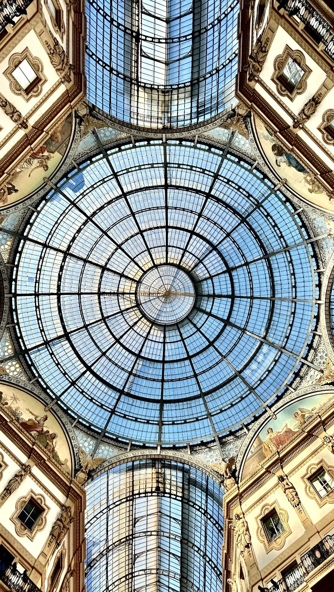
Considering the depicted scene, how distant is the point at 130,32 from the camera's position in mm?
24266

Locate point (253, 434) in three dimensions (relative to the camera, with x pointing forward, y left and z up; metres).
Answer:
(25.67, -4.94, -7.97)

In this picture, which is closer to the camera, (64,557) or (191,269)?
(64,557)

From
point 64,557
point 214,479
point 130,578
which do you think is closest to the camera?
point 64,557

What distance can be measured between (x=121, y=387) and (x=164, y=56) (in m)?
20.1

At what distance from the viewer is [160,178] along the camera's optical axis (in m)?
26.8

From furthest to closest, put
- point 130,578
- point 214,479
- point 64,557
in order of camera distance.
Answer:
point 130,578 > point 214,479 > point 64,557

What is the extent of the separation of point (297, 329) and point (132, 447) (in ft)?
39.8

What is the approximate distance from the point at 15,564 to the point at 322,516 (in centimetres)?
1191

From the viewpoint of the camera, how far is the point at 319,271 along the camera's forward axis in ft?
78.7

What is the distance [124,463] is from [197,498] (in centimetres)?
520

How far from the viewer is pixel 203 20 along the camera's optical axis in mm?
24203

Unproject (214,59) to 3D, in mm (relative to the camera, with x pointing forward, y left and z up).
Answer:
(23984, -2517, 12664)

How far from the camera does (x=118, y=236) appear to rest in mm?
28000

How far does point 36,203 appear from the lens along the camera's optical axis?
2395 cm

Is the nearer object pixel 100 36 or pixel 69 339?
pixel 100 36

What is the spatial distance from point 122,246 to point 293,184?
437 inches

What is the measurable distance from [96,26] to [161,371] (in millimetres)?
20201

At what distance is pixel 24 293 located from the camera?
25547mm

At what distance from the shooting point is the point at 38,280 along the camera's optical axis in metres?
26.0

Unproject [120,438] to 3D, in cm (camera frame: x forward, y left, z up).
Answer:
(2730, 284, -868)

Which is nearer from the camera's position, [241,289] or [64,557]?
[64,557]

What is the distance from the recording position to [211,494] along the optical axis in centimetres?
2636
